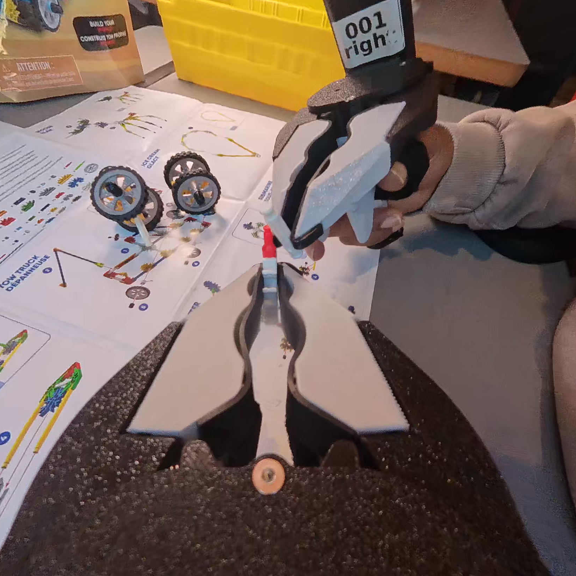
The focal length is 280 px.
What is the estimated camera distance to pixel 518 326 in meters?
0.25

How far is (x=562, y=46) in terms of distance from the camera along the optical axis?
79.6 centimetres

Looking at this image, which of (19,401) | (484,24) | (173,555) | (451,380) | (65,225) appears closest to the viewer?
(173,555)

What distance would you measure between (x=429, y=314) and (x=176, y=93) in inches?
18.66

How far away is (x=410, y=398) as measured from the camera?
7.1 cm

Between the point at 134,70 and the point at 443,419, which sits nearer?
the point at 443,419

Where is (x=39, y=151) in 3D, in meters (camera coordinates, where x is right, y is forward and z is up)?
(-0.278, 0.311, 0.152)

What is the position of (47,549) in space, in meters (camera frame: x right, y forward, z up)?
(-0.038, 0.042, -0.041)

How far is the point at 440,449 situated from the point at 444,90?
2.318 feet

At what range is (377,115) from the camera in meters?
0.15

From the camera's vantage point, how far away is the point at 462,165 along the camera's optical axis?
0.824 ft

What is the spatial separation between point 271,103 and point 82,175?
292 mm

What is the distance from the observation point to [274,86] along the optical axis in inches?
16.55

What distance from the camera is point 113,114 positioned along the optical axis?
0.38 metres

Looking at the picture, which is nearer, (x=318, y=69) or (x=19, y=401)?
(x=19, y=401)

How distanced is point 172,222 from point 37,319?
0.13 metres

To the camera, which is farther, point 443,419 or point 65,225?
point 65,225

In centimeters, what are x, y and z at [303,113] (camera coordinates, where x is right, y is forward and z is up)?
(1.0, 20.0, 11.9)

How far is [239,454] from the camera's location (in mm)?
163

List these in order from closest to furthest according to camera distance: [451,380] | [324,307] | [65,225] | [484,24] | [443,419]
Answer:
[443,419]
[324,307]
[451,380]
[65,225]
[484,24]

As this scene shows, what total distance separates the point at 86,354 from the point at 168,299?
6.6 cm

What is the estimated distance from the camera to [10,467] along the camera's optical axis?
0.477ft

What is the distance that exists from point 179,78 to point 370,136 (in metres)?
0.47
